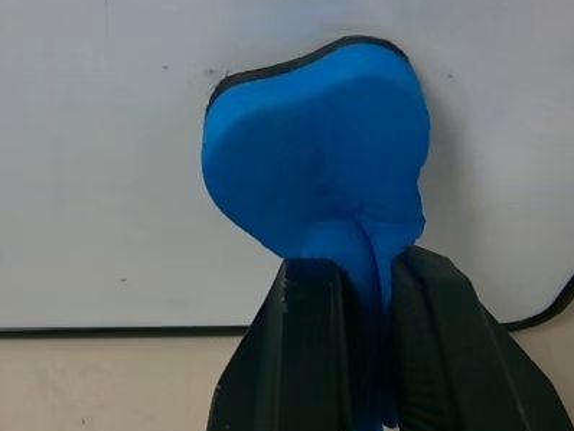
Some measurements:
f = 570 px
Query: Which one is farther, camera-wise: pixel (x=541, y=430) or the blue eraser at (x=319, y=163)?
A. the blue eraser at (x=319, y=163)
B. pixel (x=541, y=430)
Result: A. the blue eraser at (x=319, y=163)
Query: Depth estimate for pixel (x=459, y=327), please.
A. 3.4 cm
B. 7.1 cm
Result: B. 7.1 cm
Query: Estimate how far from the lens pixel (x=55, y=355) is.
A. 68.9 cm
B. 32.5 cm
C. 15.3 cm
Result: C. 15.3 cm
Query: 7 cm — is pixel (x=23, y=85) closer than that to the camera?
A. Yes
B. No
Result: B. No
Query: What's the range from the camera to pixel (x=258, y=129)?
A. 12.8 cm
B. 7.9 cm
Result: B. 7.9 cm
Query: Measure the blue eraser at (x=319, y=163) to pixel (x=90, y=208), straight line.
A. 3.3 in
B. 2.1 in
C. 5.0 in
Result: B. 2.1 in
